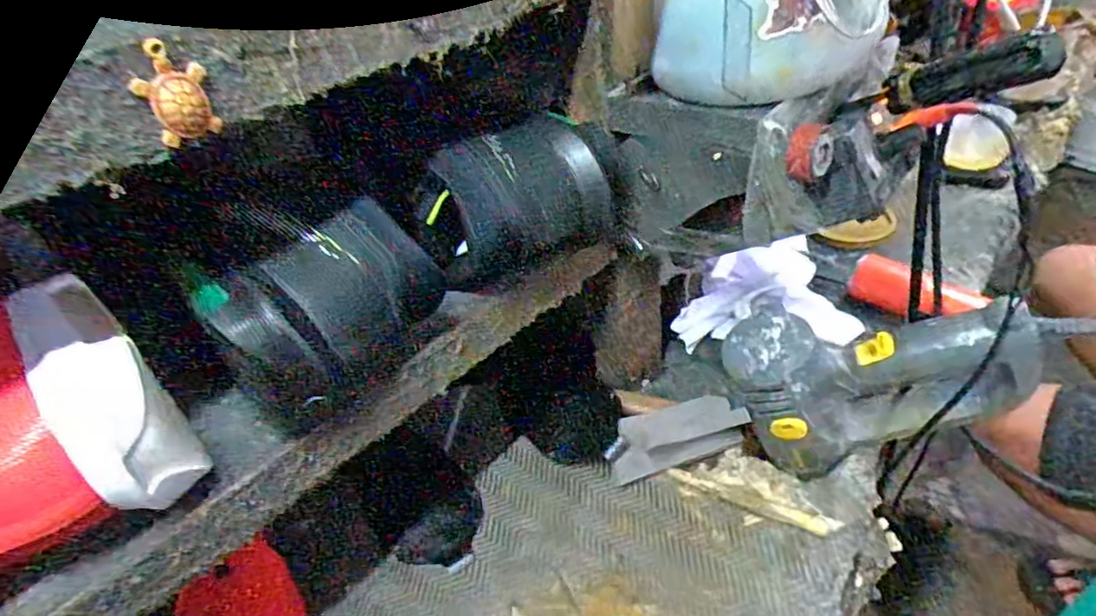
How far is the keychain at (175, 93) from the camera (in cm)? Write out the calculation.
Opposite edges: (143, 40), (205, 136)
Real size ≈ 4.1 cm
Size in the image = √((205 − 143)² + (136 − 40)²) = 114 px
Focal length ≈ 620 px
Depth = focal length × real size ÷ size in the image = 620 × 4.1 ÷ 114 = 22.3 cm
